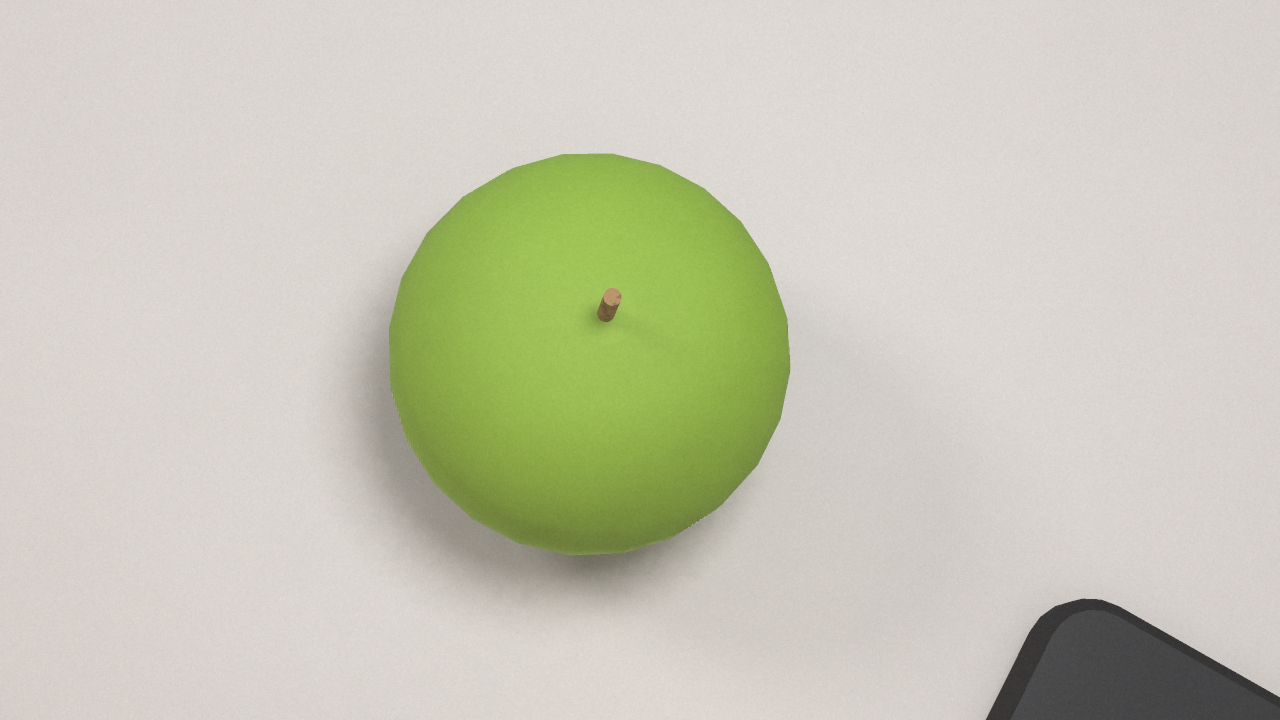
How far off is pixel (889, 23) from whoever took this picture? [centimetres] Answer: 35.0
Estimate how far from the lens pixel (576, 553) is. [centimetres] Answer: 29.7
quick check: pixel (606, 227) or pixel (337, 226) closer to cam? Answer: pixel (606, 227)
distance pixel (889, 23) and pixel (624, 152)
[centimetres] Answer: 5.4
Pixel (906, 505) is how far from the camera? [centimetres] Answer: 33.2
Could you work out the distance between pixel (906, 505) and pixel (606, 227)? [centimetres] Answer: 8.5
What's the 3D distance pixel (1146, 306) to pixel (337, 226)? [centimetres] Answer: 14.2
